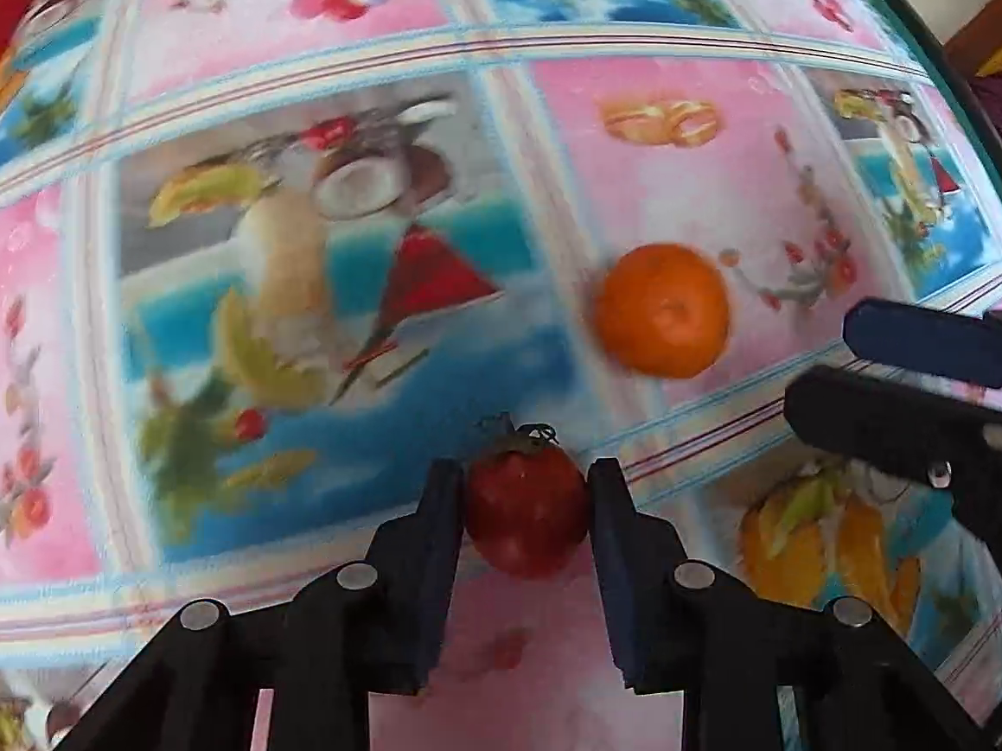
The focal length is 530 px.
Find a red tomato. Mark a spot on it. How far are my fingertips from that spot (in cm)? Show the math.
Where the fingertips would meet: pixel (522, 475), depth ≈ 13.1 cm
Red tomato: pixel (526, 514), depth ≈ 10.3 cm
Ahead = object depth − fingertip depth = 10.3 − 13.1 = -2.8 cm
Right of the fingertips ≈ 0.1 cm
Down from the fingertips ≈ 0.1 cm
Total distance = √(ahead² + right² + down²) = √((-2.8)² + 0.1² + 0.1²) = 2.8 cm
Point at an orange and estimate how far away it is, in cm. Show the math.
Pixel: (660, 308)
Edges: (660, 242), (660, 378)
Apparent size = 378 − 242 = 136 px
True size ≈ 3.4 cm
Depth = focal length × true size ÷ apparent size = 530 × 3.4 ÷ 136 = 13.2 cm
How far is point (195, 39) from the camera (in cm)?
14.8
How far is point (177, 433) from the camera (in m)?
0.12
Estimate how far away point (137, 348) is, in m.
0.12
